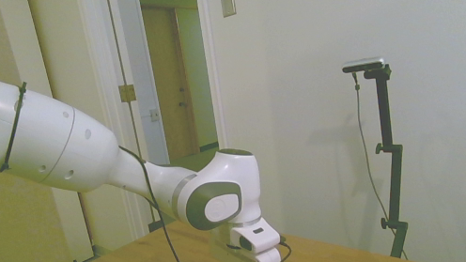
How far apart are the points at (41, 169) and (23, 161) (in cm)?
2.2
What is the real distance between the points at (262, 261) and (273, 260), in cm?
2.4
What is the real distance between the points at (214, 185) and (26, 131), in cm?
28.7
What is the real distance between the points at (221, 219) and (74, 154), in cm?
26.2
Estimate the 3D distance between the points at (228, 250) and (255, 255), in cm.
10.1
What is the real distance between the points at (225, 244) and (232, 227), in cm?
9.2
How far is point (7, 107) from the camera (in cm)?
41.2
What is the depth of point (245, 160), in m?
0.664
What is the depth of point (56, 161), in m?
0.455
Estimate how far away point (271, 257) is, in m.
0.670
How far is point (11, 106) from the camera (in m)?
0.415
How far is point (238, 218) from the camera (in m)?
0.683
